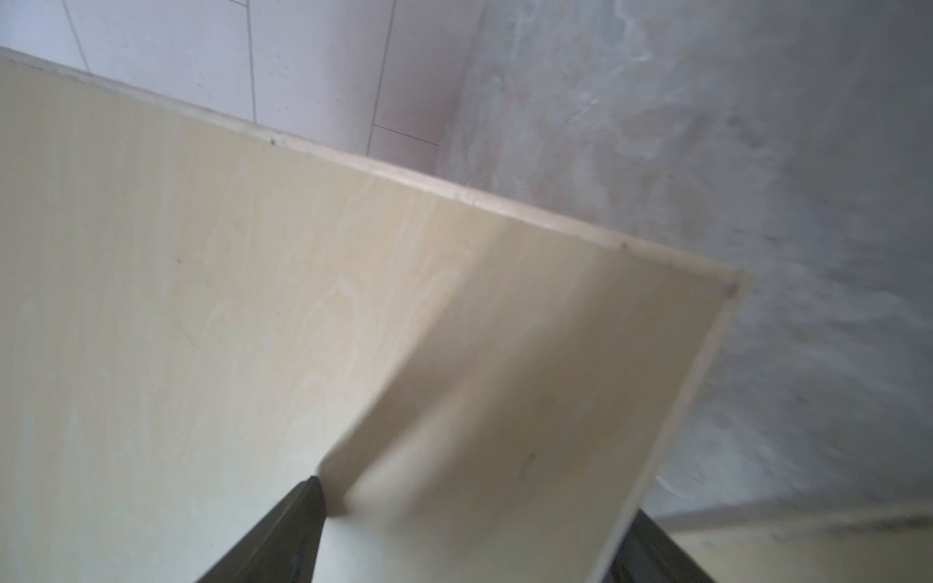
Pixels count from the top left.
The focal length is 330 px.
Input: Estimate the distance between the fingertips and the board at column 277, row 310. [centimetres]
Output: 6.9
